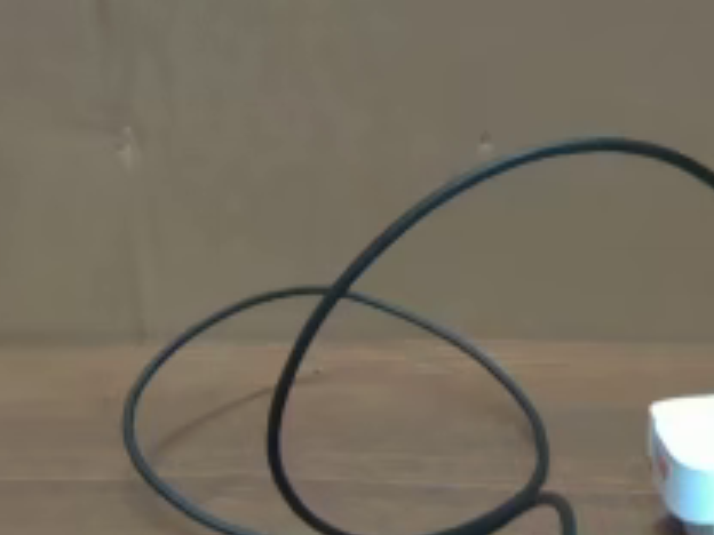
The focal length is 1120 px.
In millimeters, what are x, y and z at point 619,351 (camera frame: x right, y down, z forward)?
(144, 46, 605)

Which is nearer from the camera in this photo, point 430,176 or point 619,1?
point 619,1

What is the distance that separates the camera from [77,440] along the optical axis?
1.764 feet

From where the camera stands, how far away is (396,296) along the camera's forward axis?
628 millimetres

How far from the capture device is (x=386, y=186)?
60.7 centimetres

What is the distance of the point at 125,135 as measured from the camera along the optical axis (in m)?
0.610

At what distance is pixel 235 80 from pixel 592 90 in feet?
0.605

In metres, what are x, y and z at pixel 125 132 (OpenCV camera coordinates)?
(-0.123, -0.071, 0.610)

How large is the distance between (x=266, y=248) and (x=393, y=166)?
0.279 feet

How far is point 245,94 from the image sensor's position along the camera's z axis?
59.6cm

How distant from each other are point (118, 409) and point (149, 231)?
110mm

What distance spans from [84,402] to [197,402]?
60 mm

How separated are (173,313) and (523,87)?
233 millimetres

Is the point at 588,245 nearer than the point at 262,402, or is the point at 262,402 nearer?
the point at 262,402

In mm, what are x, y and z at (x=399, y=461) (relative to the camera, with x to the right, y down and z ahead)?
(20, 89, 505)

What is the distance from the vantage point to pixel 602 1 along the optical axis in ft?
1.849

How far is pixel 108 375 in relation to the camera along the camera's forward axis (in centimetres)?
60.5

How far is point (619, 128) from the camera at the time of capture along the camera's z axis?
0.584m

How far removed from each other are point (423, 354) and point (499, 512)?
171 mm

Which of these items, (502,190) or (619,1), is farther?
(502,190)

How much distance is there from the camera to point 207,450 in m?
0.520
